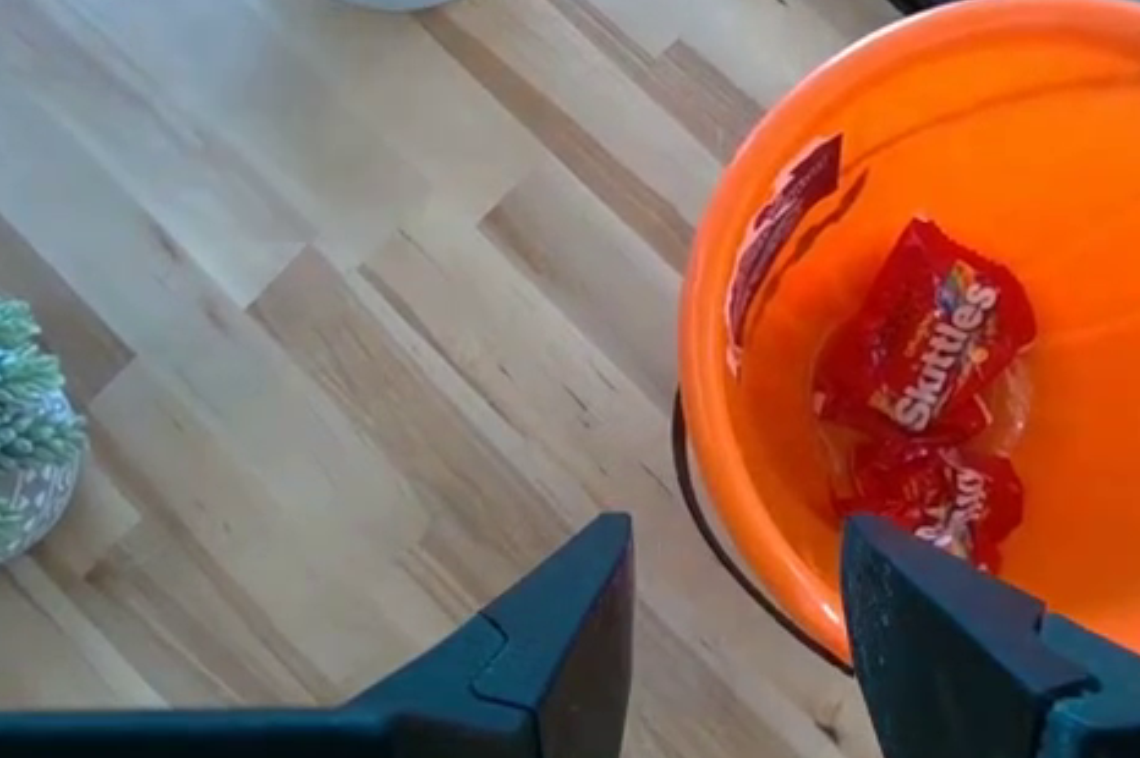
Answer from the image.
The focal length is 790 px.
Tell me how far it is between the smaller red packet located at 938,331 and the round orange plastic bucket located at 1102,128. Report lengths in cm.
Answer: Approx. 9.2 cm
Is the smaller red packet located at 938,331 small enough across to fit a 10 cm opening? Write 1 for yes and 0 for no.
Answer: 1
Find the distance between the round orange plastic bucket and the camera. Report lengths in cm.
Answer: Approx. 20.8 cm
